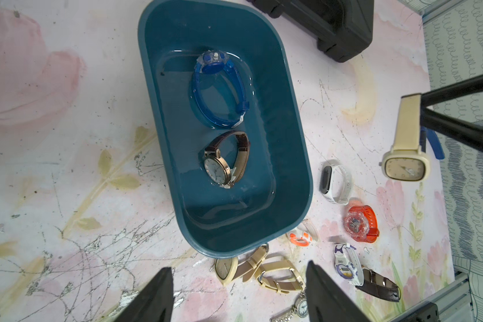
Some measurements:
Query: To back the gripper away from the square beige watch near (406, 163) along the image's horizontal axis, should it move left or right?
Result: left
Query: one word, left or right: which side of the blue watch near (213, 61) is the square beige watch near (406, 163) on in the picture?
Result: right
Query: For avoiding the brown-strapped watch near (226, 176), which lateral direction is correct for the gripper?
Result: right
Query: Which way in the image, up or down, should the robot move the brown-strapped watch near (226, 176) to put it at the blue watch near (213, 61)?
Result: up
